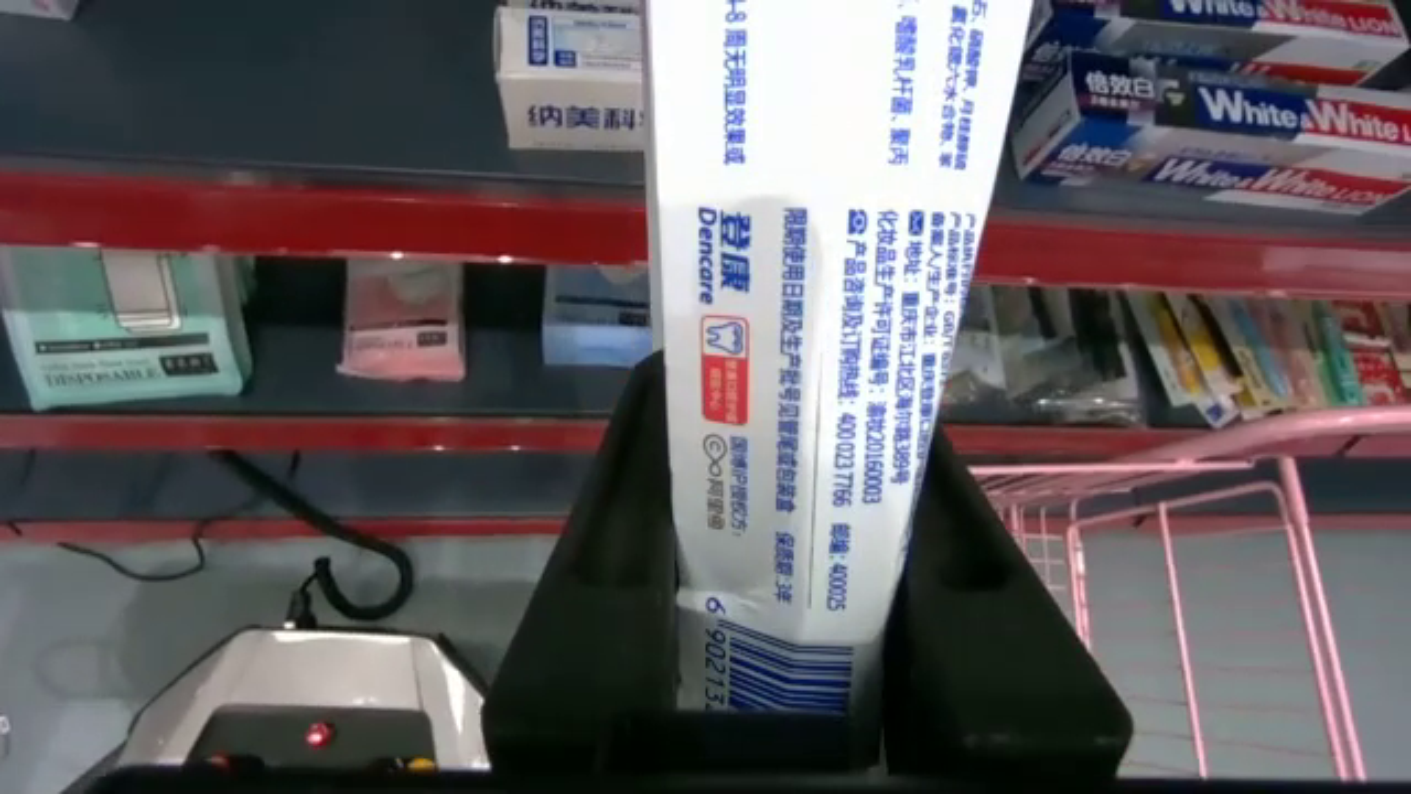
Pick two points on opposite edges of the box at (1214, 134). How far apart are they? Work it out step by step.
True size ≈ 6.3 cm
Endpoints: (1207, 198), (1221, 75)
Size in pixels = √((1221 - 1207)² + (198 - 75)²) = 124 px
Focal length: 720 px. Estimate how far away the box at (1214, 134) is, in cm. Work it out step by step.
Distance from the camera = focal length × true size / size in pixels = 720 × 6.3 / 124 = 36.6 cm
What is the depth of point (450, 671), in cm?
97.7
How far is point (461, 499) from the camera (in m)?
1.099
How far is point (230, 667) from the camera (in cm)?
96.6
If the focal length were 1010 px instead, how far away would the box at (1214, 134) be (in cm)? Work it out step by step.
Distance from the camera = focal length × true size / size in pixels = 1010 × 6.3 / 124 = 51.3 cm
